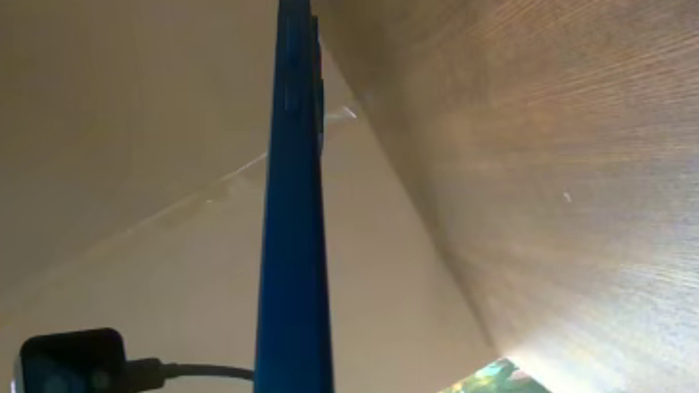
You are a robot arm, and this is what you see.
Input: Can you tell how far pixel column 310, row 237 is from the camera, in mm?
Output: It's roughly 80mm from the lens.
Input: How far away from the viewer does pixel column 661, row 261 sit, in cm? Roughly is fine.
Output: Roughly 33cm.
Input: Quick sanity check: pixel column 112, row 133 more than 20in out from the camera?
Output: yes
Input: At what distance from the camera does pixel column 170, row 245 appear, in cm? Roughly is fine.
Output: About 85cm.
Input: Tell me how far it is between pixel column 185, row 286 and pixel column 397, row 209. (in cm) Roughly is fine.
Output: Close to 31cm.
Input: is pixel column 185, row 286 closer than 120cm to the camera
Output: yes
